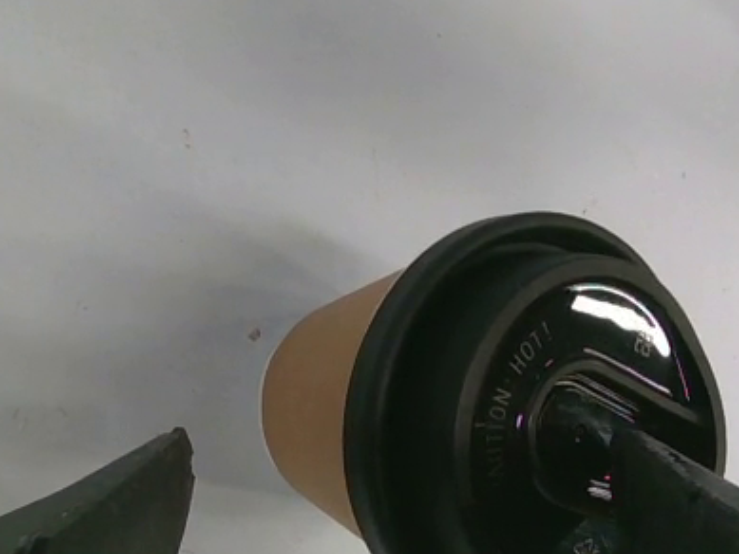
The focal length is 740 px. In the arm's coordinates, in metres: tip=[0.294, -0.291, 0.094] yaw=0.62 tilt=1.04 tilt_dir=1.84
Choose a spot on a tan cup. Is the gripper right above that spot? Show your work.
Tan cup: pixel (308, 374)
Going straight down, the gripper lands at: (396, 448)
Gap right in the image ≈ -0.005 m
Gap up in the image ≈ 0.016 m
Image right, in the arm's axes = (cos(yaw), sin(yaw)) = (cos(0.62), sin(0.62)) = (0.814, 0.581)
Image up, in the arm's axes = (-sin(yaw), cos(yaw)) = (-0.581, 0.814)
Move = gap right * image right + gap up * image up = -0.005 * (0.814, 0.581) + 0.016 * (-0.581, 0.814) = (-0.013, 0.010) m
New position = tip + move = (0.294, -0.291) + (-0.013, 0.010) = (0.281, -0.281) m
Distance to move = sqrt((-0.013)^2 + 0.010^2) = 0.016 m
Lined up (within 0.02 m)? 0.016 < 0.02, so yes
